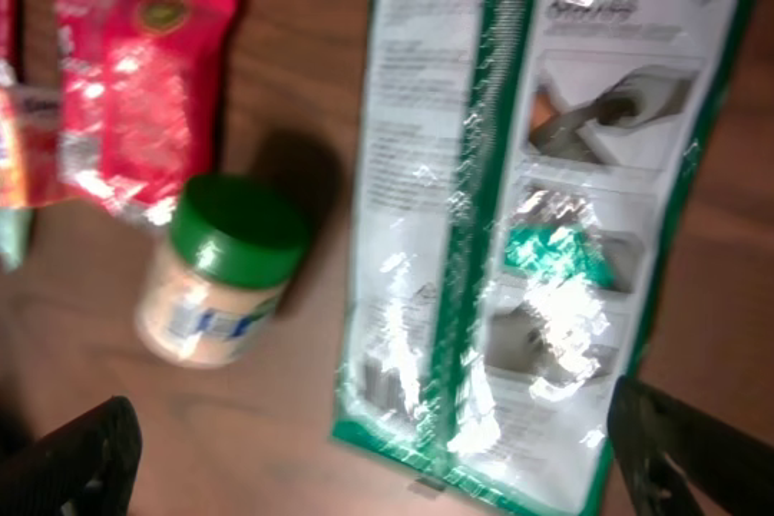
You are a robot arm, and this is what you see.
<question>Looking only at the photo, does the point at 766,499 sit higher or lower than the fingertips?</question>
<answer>In the photo, the point at 766,499 appears lower than the fingertips.</answer>
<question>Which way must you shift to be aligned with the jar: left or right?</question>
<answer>Going by the photo, left.</answer>
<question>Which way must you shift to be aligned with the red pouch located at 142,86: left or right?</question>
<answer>Going by the photo, left.</answer>
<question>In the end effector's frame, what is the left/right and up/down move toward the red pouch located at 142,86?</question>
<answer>Go 4.6in left and 2.0in up.</answer>
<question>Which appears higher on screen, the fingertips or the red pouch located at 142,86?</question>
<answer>In the shot, the red pouch located at 142,86 appears higher than the fingertips.</answer>
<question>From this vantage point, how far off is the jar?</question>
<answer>I'd say 8.1in.</answer>
